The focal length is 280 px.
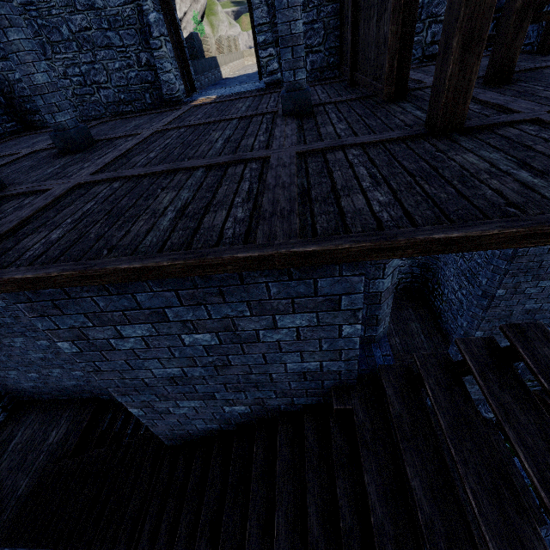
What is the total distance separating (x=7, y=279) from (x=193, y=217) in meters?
1.48

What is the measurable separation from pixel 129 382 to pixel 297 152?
3.44 m

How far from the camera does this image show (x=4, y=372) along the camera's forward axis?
8.34 meters

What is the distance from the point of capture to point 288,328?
8.12 feet

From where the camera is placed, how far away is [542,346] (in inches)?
89.5

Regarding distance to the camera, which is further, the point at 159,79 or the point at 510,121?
the point at 159,79

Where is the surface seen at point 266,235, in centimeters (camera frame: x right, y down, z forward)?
(-6, -29, 200)

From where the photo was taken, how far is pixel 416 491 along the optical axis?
215 cm

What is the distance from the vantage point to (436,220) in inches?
74.2

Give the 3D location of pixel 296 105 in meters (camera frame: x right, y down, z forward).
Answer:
(0.39, -3.06, 4.95)

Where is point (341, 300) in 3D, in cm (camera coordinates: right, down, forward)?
(54, 20, 221)

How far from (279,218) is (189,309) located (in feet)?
3.58

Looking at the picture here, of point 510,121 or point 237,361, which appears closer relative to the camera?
point 237,361

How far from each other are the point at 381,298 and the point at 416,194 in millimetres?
1169

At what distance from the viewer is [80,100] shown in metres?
9.53

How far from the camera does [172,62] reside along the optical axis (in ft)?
28.7

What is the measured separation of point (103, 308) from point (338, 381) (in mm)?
2450

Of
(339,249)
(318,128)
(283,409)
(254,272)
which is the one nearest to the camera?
(339,249)

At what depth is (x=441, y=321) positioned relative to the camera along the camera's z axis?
12609 millimetres

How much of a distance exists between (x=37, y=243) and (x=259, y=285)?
2153mm

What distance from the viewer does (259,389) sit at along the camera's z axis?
3225mm

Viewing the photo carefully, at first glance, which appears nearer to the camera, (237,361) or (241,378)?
(237,361)

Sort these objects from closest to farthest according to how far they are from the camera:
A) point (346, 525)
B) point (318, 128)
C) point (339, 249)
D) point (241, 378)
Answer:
1. point (339, 249)
2. point (346, 525)
3. point (241, 378)
4. point (318, 128)
